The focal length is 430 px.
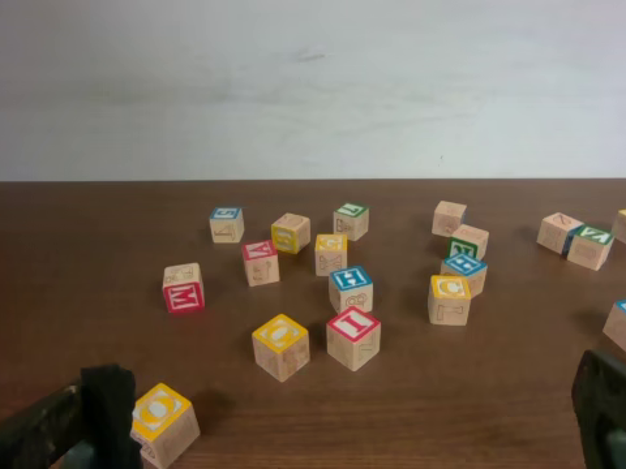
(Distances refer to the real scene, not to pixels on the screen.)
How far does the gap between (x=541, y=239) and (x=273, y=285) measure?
29.9cm

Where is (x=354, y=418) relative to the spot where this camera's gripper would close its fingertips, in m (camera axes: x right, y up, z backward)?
(0.023, -0.090, -0.187)

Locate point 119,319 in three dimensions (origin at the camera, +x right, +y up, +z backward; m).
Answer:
(-0.171, -0.076, -0.385)

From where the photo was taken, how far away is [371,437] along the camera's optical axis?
0.884ft

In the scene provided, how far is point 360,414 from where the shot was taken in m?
0.284

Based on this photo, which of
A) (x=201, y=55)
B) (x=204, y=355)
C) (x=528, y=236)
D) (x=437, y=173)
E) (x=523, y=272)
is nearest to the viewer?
(x=204, y=355)

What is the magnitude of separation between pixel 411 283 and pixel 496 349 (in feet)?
0.343

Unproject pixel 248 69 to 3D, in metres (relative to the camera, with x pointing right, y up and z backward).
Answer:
(-0.086, 0.222, -0.576)

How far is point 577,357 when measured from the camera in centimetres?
31.4

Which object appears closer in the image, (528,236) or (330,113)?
(528,236)

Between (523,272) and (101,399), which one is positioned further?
(523,272)

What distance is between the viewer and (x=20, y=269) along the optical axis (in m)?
0.465

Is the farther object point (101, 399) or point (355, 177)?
point (355, 177)

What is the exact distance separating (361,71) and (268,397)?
0.436m

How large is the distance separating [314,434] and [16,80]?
2.088ft

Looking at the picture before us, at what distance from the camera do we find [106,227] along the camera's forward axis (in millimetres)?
539

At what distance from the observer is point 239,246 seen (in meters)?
0.482

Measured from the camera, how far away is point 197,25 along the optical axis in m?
0.554

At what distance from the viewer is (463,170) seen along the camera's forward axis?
2.030 ft

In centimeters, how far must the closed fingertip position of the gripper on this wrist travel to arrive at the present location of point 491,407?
23.7

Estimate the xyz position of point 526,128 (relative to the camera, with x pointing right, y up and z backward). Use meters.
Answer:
(0.303, 0.151, -0.580)

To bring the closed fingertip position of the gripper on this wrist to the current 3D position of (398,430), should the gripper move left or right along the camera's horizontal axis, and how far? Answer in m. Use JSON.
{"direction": "right", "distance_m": 0.051}

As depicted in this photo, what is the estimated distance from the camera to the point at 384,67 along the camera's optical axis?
1.829 ft

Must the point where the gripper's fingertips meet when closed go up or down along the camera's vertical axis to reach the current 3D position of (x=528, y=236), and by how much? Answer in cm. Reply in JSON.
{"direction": "up", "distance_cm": 3.2}

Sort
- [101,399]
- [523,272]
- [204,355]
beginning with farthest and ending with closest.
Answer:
[523,272]
[204,355]
[101,399]

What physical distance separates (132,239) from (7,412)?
0.239 metres

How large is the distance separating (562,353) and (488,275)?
0.357ft
